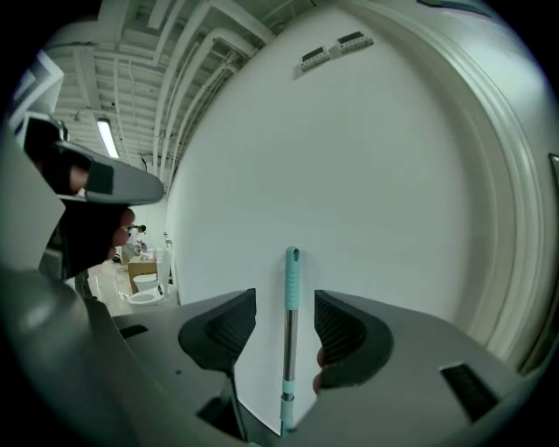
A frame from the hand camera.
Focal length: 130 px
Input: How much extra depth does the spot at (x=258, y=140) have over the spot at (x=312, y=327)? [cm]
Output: 13.4 centimeters
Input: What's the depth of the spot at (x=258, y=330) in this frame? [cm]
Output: 26.9 centimeters
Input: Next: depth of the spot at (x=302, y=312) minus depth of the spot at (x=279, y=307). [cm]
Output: -3.7 centimeters
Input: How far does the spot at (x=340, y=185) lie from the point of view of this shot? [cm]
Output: 17.7 centimeters
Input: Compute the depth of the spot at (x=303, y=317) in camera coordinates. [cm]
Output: 19.5 centimeters
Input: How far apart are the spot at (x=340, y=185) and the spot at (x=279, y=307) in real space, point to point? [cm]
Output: 24.4 centimeters
